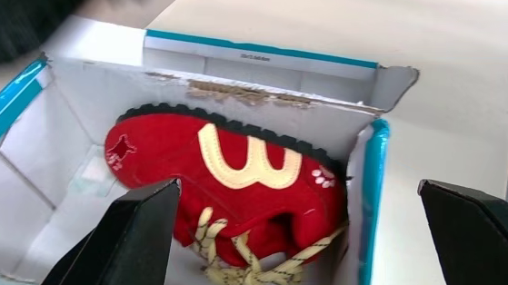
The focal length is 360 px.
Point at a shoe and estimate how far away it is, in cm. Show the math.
Pixel: (258, 193)
Endpoints: (109, 165), (333, 236)
Apparent span = sqrt((333 - 109)^2 + (236 - 165)^2) = 235 px
Actual span: about 13.4 cm
Depth = focal length * actual span / apparent span = 360 * 13.4 / 235 = 20.5 cm
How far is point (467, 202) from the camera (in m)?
0.08
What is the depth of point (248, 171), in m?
0.19
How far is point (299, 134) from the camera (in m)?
0.21
